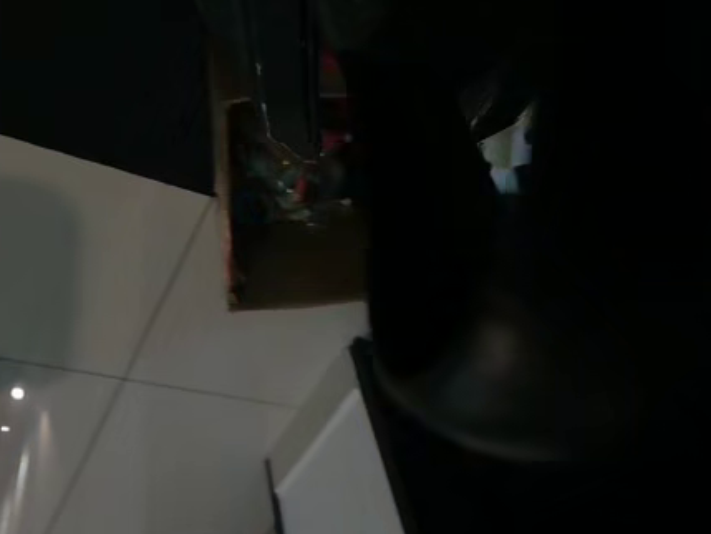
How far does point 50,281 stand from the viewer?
2.697 feet

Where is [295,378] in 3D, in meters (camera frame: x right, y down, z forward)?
(-0.095, 0.175, 1.046)

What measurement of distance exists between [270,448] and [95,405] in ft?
1.024

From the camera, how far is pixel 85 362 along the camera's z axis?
0.915m

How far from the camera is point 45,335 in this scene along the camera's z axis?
87.0 cm

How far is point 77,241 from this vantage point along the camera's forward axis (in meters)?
0.797

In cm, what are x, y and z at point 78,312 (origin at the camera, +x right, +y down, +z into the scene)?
(-36.8, 6.1, 86.2)

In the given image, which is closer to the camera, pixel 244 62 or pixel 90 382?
pixel 244 62

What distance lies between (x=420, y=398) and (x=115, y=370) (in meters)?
0.954

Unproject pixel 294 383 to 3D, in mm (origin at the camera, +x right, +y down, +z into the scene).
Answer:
(-98, 184, 1053)

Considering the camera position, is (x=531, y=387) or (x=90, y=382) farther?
(x=90, y=382)

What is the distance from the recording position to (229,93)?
0.571m

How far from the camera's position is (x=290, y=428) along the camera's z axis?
1101 millimetres

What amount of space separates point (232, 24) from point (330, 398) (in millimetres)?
985

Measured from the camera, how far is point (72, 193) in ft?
2.476

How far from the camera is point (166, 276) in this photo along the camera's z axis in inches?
33.98

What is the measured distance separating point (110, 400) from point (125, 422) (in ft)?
0.176

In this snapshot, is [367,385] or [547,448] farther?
[367,385]

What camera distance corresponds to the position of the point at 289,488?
41.96 inches

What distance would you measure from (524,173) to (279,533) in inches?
43.07

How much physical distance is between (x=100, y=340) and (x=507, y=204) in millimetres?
921
